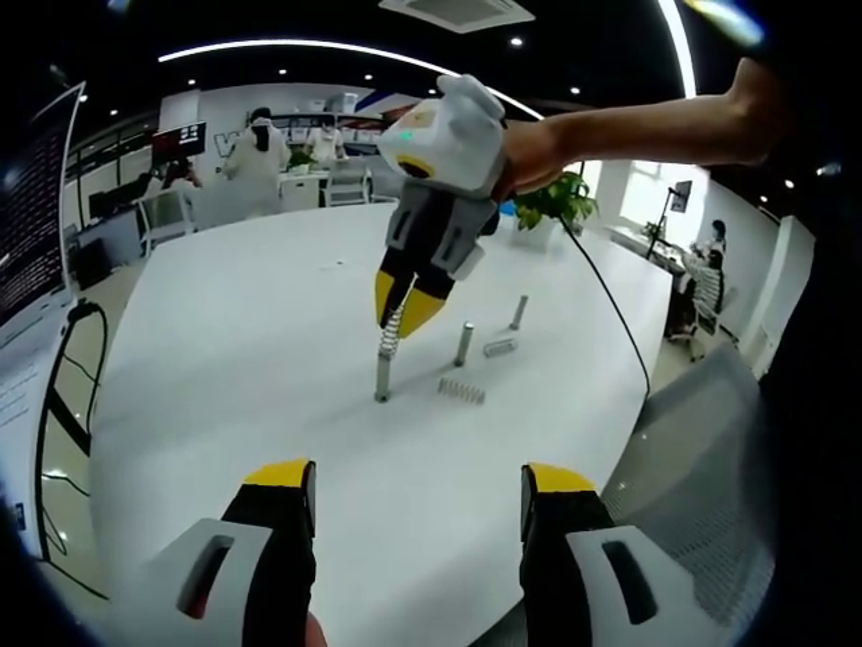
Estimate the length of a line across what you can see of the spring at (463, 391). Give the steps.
Actual size ≈ 5.4 cm
Edges: (439, 383), (483, 398)
Size in the image = √((483 − 439)² + (398 − 383)²) = 46 px
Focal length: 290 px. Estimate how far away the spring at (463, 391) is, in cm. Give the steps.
Distance from the camera = focal length × actual size / size in the image = 290 × 5.4 / 46 = 34.0 cm
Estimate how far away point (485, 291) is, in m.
0.541
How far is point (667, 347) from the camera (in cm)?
214.5
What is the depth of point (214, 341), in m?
0.321
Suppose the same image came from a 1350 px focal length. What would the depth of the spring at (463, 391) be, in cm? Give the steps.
Distance from the camera = focal length × actual size / size in the image = 1350 × 5.4 / 46 = 158.5 cm
